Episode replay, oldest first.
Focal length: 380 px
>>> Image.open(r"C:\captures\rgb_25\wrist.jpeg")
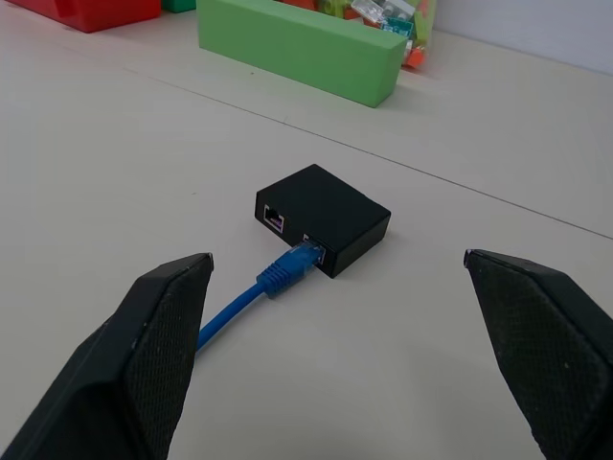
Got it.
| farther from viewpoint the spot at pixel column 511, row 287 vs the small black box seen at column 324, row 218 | small black box seen at column 324, row 218 |
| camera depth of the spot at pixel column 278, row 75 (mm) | 343 |
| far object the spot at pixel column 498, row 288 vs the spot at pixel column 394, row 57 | spot at pixel column 394, row 57 |
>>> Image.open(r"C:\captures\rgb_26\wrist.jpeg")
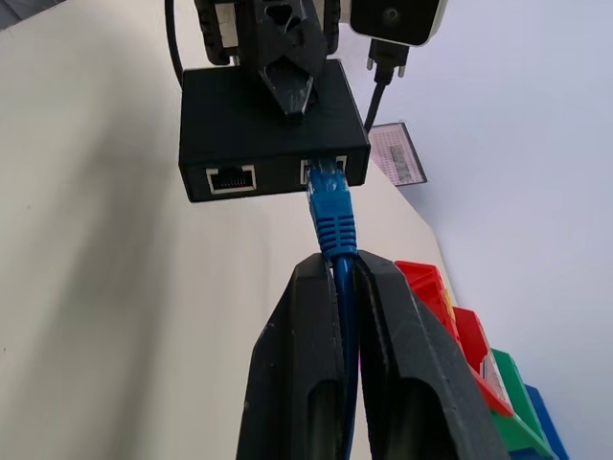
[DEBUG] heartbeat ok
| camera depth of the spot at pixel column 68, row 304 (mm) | 163 |
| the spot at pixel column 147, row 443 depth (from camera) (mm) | 158 |
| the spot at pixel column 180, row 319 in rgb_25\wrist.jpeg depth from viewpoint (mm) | 77 |
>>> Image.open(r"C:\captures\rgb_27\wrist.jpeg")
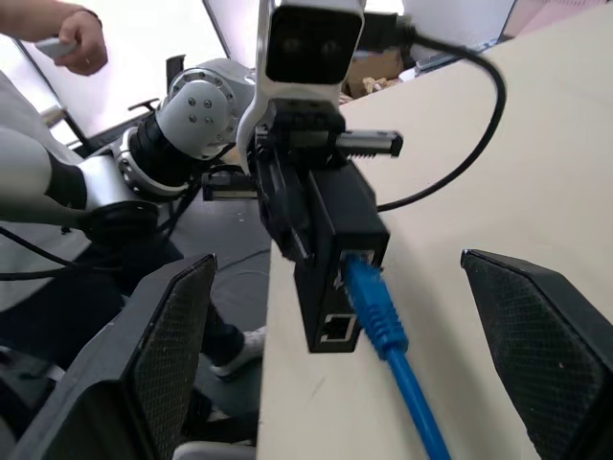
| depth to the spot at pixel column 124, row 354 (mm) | 61 |
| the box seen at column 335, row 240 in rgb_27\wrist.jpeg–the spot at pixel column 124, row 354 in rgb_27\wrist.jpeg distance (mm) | 70 |
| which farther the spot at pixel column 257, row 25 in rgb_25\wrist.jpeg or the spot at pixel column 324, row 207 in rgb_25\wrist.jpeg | spot at pixel column 257, row 25 in rgb_25\wrist.jpeg |
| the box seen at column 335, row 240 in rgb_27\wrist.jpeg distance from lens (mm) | 117 |
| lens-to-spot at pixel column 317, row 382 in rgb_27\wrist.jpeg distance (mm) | 256 |
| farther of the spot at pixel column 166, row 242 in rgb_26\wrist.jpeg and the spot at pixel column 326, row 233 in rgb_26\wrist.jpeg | spot at pixel column 166, row 242 in rgb_26\wrist.jpeg |
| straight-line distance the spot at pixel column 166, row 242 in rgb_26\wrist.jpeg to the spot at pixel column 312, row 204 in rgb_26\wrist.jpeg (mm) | 149 |
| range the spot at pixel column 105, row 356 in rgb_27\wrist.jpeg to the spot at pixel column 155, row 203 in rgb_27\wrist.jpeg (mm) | 292 |
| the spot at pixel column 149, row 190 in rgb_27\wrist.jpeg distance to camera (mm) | 316 |
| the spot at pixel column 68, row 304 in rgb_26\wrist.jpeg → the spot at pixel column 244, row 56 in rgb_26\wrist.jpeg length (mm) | 129 |
